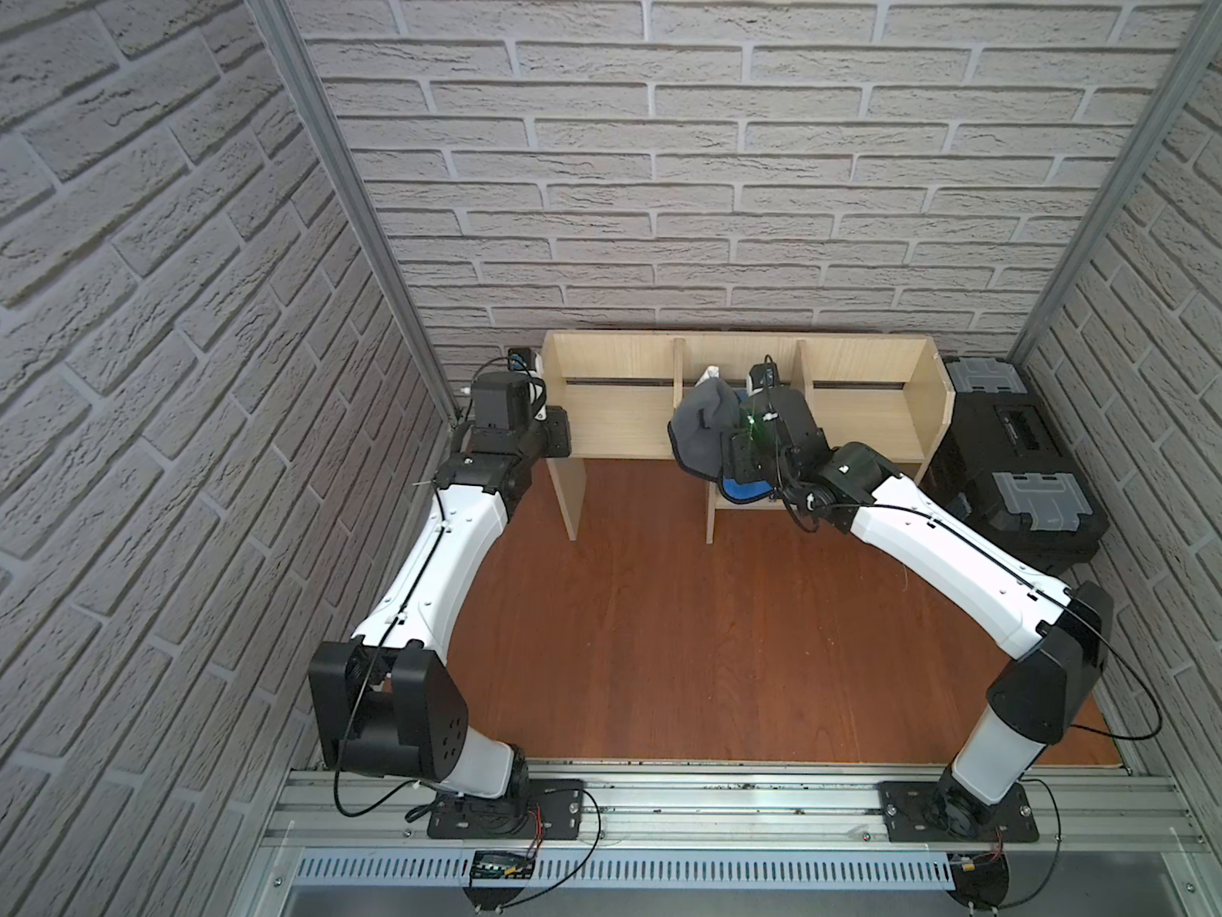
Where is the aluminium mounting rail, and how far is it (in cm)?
(331, 810), 40.4 cm
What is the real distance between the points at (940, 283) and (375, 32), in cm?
95.1
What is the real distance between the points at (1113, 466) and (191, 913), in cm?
136.1
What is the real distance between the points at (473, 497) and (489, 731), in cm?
45.9
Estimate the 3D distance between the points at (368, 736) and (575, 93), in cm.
82.3
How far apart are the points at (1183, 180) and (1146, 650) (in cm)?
66.7
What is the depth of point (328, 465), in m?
0.85
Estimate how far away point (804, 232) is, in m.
0.95
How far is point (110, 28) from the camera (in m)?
0.52
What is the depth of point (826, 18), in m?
0.72
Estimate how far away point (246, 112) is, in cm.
68.6
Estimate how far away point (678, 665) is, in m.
0.89
